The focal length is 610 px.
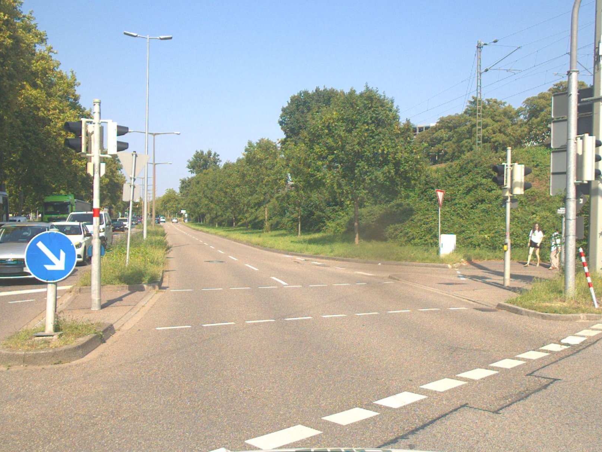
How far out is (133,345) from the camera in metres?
7.66

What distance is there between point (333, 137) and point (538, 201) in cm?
1112

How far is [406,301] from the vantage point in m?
12.7

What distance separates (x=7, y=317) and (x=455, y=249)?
65.8 ft

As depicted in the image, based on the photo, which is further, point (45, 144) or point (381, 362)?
point (45, 144)

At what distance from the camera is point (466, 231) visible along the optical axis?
2945 centimetres

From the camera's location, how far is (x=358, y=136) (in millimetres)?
31473

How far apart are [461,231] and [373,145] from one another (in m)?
6.06

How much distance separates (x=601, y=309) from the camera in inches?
417

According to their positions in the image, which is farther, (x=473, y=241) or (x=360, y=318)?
(x=473, y=241)

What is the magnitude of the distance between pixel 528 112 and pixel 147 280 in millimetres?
72697

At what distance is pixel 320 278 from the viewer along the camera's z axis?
17.2m

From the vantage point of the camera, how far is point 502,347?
7756 millimetres

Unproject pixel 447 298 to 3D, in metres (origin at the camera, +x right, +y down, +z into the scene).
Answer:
(3.21, 1.50, 13.27)

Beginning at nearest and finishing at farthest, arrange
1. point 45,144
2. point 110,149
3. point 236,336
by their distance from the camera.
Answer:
point 236,336 < point 110,149 < point 45,144

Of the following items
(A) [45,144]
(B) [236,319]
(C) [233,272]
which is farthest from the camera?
(A) [45,144]

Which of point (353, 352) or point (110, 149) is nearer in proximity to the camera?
point (353, 352)

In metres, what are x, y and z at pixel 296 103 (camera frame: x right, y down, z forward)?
(-0.47, -12.97, 67.36)

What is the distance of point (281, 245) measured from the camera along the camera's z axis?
36.1m

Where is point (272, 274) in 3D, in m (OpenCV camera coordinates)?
(-0.86, 1.40, 18.40)

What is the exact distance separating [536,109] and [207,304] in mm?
73169

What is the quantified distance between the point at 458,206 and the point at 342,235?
371 inches

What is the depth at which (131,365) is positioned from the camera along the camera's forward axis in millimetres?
6626
